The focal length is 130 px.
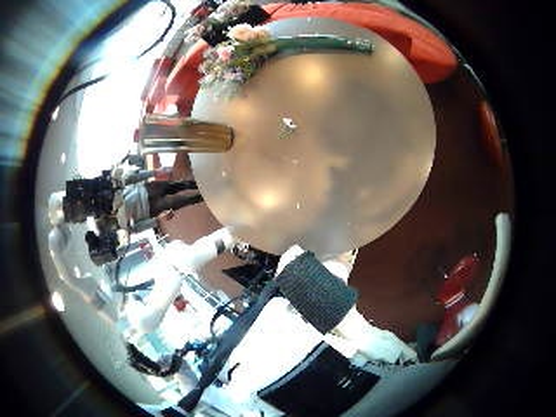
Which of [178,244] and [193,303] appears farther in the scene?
[193,303]

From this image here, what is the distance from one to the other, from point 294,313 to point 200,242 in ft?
1.376

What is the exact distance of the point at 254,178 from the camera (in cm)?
41.3

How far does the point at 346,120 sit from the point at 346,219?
241 mm

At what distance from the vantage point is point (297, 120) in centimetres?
30.1

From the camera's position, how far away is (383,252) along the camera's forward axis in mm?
896

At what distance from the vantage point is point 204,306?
2664mm

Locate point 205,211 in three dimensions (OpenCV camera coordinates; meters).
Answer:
(-1.099, 0.093, 1.966)

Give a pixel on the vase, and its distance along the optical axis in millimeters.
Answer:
(185,134), 274 millimeters

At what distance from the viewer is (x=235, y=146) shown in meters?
0.420

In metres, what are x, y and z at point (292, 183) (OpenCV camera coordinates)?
(0.051, -0.060, 0.355)

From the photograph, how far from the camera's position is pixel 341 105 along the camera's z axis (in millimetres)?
239

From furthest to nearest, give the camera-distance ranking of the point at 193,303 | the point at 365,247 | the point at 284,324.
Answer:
1. the point at 193,303
2. the point at 365,247
3. the point at 284,324

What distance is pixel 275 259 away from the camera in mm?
542

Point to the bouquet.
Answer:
(261, 49)

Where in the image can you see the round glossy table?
[322, 165]

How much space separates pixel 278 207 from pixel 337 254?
8.79 inches

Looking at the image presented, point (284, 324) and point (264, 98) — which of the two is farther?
point (264, 98)

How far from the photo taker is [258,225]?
457 millimetres

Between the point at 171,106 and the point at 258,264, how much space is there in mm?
2133
